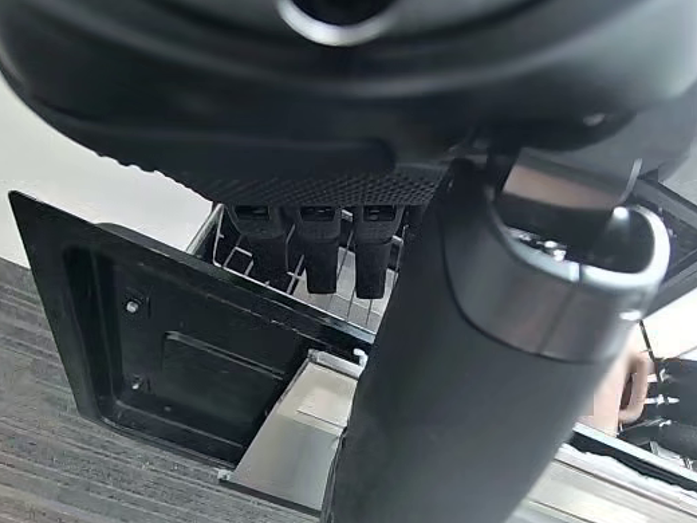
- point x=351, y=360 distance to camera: 22 cm
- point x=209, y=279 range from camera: 21 cm
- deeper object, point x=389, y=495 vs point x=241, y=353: point x=241, y=353
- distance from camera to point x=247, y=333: 23 cm
